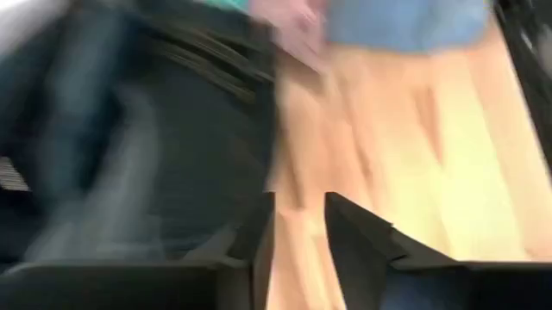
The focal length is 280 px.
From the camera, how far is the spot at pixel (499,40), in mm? 375 mm
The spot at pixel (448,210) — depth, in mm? 383 mm
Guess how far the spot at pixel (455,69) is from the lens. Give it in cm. 38.5 cm
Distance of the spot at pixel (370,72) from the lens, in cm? 40.6 cm
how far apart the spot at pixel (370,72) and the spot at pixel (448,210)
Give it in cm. 22.2 cm
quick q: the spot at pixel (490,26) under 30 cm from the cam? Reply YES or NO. NO
